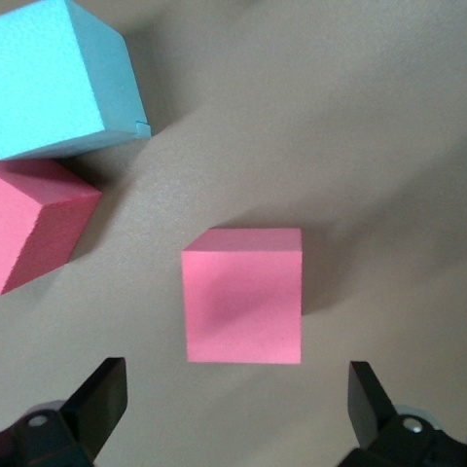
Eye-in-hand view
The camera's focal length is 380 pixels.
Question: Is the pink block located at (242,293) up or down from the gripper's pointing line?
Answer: up

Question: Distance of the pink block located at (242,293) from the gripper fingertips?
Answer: 1.7 in

